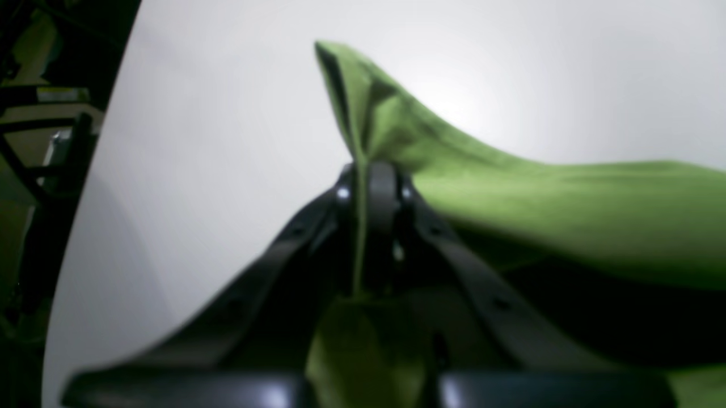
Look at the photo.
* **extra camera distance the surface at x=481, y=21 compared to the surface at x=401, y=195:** 10.5 centimeters
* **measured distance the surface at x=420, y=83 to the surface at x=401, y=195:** 13.3 centimeters
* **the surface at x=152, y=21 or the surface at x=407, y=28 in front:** the surface at x=407, y=28
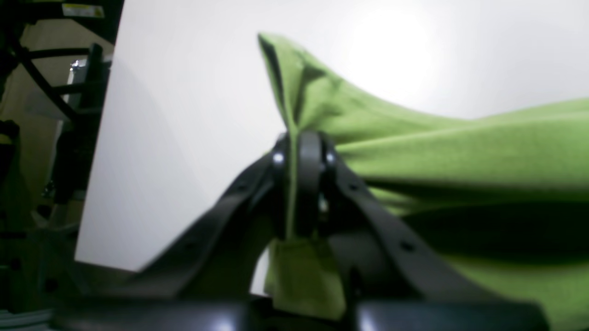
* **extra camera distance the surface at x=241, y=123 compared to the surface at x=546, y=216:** 7.6 centimeters
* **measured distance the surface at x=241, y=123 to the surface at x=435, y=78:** 13.9 centimeters
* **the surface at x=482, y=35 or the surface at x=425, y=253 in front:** the surface at x=425, y=253
